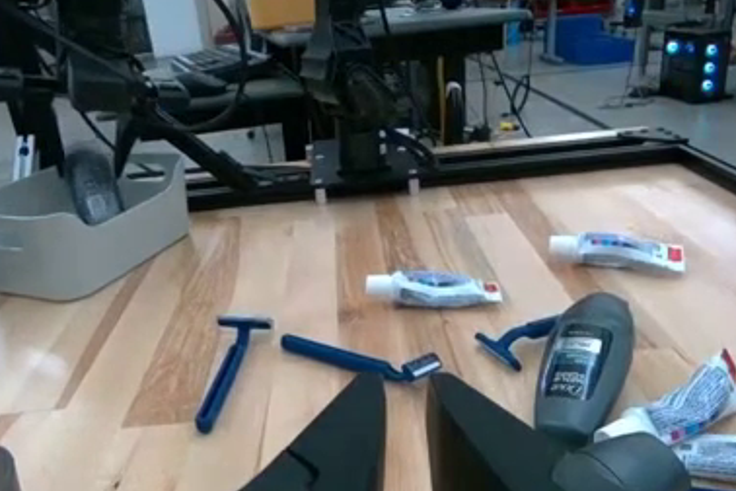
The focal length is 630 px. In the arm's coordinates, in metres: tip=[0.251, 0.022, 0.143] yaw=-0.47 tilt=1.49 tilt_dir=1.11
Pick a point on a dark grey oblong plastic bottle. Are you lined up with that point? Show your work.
Dark grey oblong plastic bottle: at (585, 367)
Spot straight below the gripper: below the image
Offset right in the image ≈ 0.103 m
Offset up in the image ≈ 0.191 m
Image right, in the arm's axes = (cos(yaw), sin(yaw)) = (cos(-0.47), sin(-0.47)) = (0.892, -0.453)
Image up, in the arm's axes = (-sin(yaw), cos(yaw)) = (0.453, 0.892)
Move = offset right × image right + offset up × image up = 0.103 × (0.892, -0.453) + 0.191 × (0.453, 0.892) = (0.178, 0.124) m
Target = tip + move = (0.251, 0.022) + (0.178, 0.124) = (0.429, 0.146) m
Length of the move = √(0.178² + 0.124²) = 0.217 m
Lined up (within 0.02 m)? 0.217 ≥ 0.02, so no
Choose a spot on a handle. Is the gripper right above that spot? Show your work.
Handle: at (341, 357)
Spot straight below the gripper: below the image
Offset right in the image ≈ -0.029 m
Offset up in the image ≈ 0.270 m
Image right, in the arm's axes = (cos(yaw), sin(yaw)) = (cos(-0.47), sin(-0.47)) = (0.892, -0.453)
Image up, in the arm's axes = (-sin(yaw), cos(yaw)) = (0.453, 0.892)
Move = offset right × image right + offset up × image up = -0.029 × (0.892, -0.453) + 0.270 × (0.453, 0.892) = (0.096, 0.254) m
Target = tip + move = (0.251, 0.022) + (0.096, 0.254) = (0.347, 0.276) m
Length of the move = √(0.096² + 0.254²) = 0.272 m
Lined up (within 0.02 m)? 0.272 ≥ 0.02, so no
